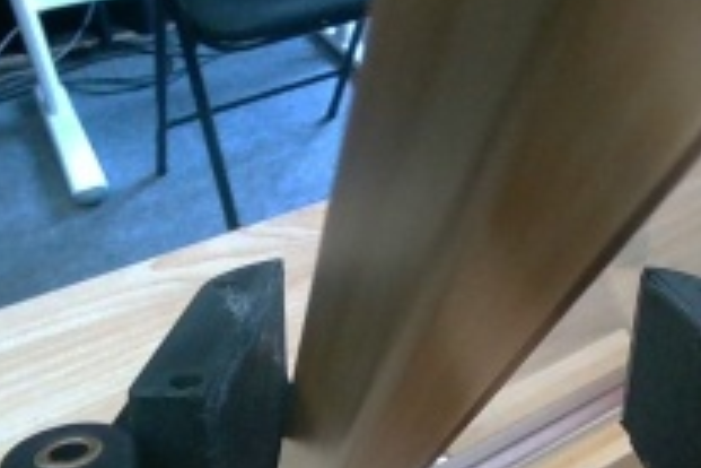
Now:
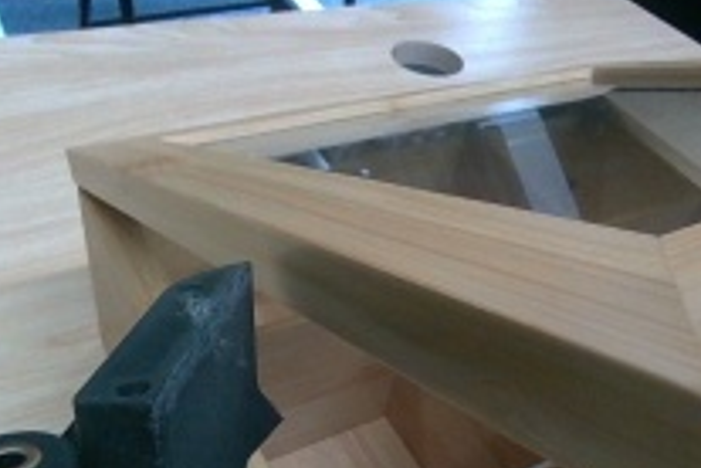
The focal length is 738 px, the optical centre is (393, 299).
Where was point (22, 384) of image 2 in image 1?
out of view
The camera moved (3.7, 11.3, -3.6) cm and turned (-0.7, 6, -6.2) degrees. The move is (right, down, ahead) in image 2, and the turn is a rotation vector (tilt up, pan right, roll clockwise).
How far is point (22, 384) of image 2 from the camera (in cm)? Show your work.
Match in image 1: out of view, so can't triangulate
Estimated depth ≈ 26.2 cm
